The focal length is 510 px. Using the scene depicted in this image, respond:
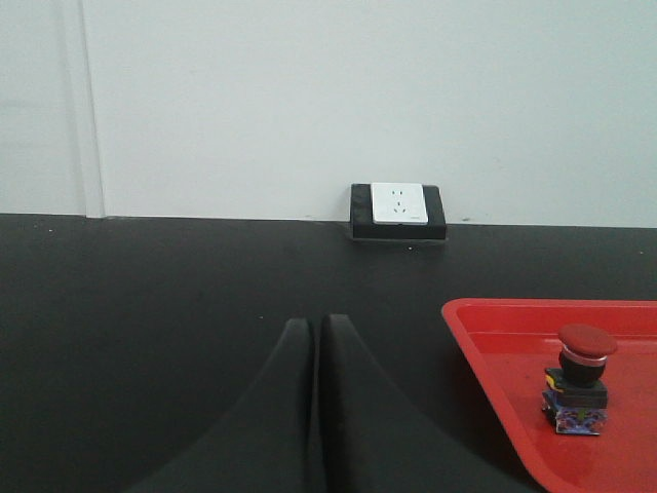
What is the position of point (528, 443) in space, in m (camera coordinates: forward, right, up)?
(0.328, 0.134, -0.140)

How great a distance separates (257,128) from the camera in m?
0.835

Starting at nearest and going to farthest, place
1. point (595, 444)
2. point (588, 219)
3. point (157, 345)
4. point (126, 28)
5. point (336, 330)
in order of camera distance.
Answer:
point (336, 330) → point (595, 444) → point (157, 345) → point (126, 28) → point (588, 219)

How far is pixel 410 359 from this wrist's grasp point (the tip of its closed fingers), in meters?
0.373

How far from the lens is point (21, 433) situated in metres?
0.373

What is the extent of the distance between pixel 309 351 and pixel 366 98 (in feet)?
2.492

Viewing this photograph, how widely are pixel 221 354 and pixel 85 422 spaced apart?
0.417 ft

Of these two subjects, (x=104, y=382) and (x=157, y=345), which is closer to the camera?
(x=104, y=382)

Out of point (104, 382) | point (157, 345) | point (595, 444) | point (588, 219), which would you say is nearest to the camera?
point (595, 444)

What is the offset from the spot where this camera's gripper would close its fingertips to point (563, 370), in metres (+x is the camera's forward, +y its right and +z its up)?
(0.260, 0.181, -0.079)

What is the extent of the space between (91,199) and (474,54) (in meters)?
0.673

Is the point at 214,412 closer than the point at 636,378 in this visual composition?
Yes

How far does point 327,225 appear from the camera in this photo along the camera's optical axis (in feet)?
2.827

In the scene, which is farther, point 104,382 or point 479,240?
point 479,240

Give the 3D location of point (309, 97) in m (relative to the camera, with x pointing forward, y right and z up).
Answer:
(0.820, -0.015, 0.206)

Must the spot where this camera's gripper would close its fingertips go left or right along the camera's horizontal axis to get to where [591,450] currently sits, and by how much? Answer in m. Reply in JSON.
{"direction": "right", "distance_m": 0.195}

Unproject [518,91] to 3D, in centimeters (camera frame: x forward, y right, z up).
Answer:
(81.9, 32.1, 21.3)

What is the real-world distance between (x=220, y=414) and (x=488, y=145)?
64.0 centimetres

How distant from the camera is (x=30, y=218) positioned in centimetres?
85.9

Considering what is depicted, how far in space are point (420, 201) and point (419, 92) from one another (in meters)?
0.175

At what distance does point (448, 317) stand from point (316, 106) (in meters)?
0.459

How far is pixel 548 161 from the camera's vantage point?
85.7cm

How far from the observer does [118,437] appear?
372 millimetres

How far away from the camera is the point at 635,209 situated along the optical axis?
0.887 m

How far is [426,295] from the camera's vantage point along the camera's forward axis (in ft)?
2.005

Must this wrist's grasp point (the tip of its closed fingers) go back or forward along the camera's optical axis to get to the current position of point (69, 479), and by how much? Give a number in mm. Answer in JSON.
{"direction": "forward", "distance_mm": 214}

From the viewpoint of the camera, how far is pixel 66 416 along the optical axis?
0.392 metres
